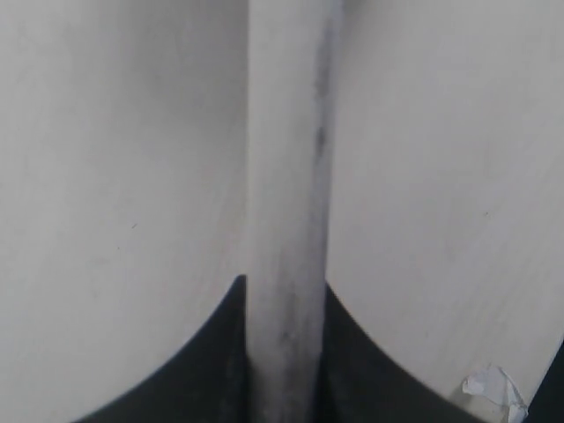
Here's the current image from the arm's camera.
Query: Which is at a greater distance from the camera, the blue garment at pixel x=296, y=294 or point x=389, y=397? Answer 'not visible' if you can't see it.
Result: not visible
